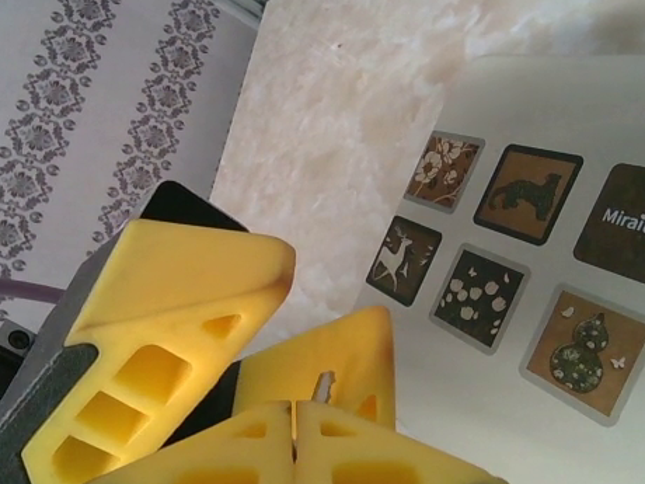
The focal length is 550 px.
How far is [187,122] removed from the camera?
748mm

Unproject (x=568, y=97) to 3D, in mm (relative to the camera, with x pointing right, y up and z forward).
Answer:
(103, 60, 234)

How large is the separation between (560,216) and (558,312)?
3.8cm

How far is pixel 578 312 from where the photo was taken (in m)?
0.20

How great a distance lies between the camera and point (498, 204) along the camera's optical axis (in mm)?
246

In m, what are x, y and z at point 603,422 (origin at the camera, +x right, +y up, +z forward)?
(0.092, -0.059, 0.189)

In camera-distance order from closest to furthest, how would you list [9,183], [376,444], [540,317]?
[376,444], [540,317], [9,183]

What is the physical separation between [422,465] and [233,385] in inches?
3.54

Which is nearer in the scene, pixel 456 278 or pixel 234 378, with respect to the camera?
pixel 234 378

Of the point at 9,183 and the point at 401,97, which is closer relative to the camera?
the point at 401,97

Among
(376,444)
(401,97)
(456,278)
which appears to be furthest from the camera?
(401,97)

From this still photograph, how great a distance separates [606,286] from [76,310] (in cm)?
17.7

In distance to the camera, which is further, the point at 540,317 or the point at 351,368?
the point at 540,317

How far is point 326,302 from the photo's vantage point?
1.481ft

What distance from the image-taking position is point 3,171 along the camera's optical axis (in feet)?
2.00

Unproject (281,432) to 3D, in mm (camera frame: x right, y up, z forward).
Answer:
(-6, -27, 79)

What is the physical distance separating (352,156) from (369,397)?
0.39m

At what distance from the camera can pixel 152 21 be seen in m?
0.72

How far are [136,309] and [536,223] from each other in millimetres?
182

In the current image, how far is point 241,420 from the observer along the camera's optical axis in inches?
3.26

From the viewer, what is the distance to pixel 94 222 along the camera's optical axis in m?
0.67

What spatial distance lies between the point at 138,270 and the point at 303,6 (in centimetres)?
62.2

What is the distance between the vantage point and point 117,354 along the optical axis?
93 millimetres
